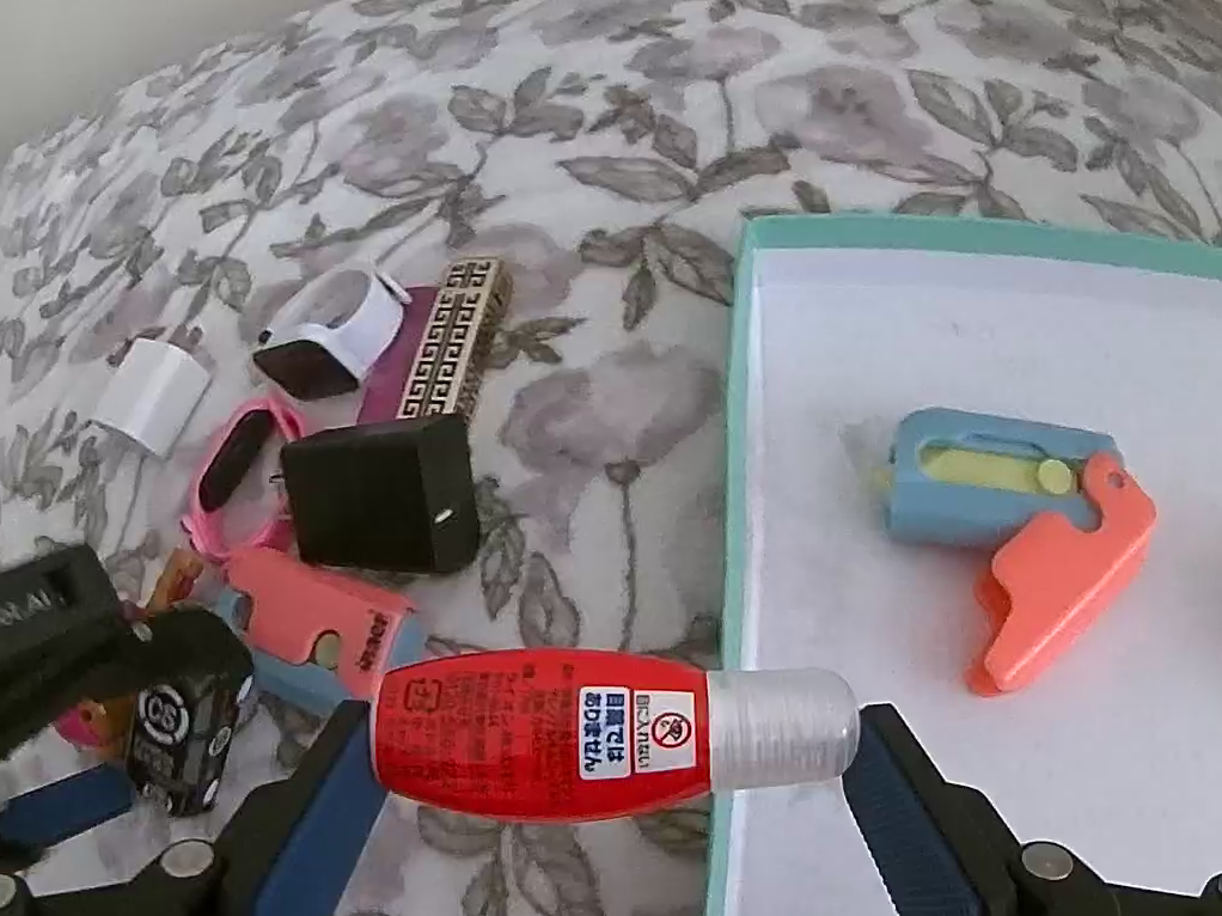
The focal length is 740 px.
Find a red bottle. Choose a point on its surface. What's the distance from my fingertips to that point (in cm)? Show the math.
Where the fingertips would meet: at (614, 714), depth ≈ 12.9 cm
Red bottle: at (551, 730), depth ≈ 10.7 cm
Forward = object depth − fingertip depth = 10.7 − 12.9 = -2.2 cm
Right of the fingertips ≈ -1.0 cm
Down from the fingertips ≈ -0.4 cm
Total distance = √(forward² + right² + down²) = √((-2.2)² + (-1.0)² + (-0.4)²) = 2.4 cm
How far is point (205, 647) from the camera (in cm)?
17.8
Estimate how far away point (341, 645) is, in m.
0.203
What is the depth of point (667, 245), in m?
0.253
